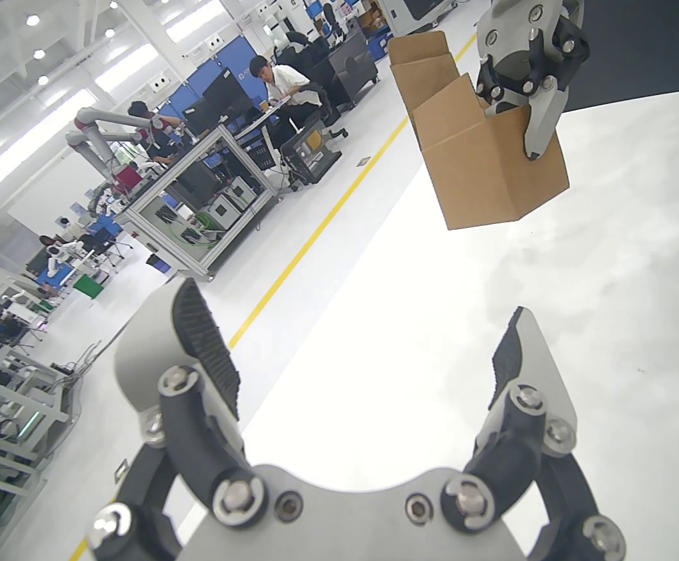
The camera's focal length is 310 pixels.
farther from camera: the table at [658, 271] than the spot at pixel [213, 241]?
Nope.
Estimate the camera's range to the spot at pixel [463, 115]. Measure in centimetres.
25.2 cm.
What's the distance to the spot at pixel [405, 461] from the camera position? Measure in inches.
13.2 in.
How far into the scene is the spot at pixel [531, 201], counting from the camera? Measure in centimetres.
25.9 cm.
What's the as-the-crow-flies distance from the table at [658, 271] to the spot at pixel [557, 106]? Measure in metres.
0.229 m.
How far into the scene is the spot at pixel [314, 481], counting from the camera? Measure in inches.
15.1 in.
